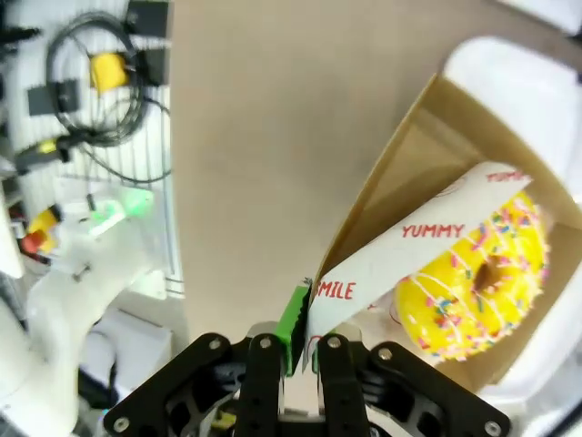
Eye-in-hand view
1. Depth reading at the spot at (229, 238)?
36.4 centimeters
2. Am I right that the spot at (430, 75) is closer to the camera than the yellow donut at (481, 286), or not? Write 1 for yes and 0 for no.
0
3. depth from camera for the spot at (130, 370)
153.2 centimeters
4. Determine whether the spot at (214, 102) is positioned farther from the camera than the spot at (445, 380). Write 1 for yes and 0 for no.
1
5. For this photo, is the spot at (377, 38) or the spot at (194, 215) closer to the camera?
The spot at (377, 38)
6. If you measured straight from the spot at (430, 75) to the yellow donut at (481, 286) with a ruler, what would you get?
19.5 centimeters
